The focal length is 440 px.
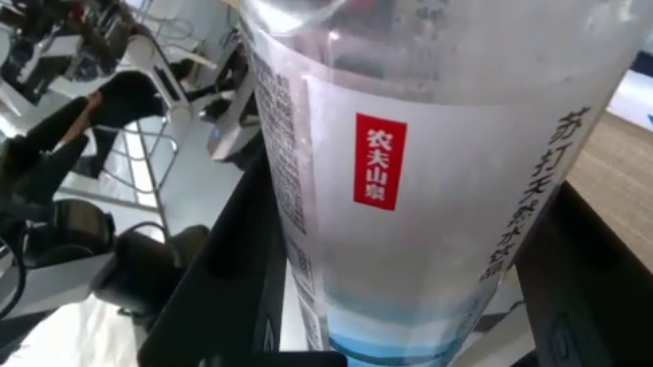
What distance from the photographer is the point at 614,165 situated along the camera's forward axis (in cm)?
27.3

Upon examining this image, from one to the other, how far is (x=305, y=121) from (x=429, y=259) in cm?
3.4

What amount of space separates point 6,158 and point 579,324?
534mm

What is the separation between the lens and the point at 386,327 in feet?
0.319

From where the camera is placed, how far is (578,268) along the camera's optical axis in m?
0.076

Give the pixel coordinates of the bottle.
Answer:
(448,126)

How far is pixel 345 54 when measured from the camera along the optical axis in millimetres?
53

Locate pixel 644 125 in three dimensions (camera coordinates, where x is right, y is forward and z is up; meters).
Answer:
(0.198, 0.256, 0.036)

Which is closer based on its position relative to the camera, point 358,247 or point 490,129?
point 490,129

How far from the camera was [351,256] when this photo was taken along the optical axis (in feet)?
0.263

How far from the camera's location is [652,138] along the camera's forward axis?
0.259 metres

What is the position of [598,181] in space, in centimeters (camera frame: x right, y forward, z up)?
(18.2, 27.9, 0.1)

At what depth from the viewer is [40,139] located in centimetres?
49.0

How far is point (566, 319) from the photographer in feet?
0.251

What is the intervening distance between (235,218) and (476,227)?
0.047m

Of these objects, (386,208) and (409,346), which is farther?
(409,346)

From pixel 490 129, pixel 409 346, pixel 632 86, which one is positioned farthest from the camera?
pixel 632 86
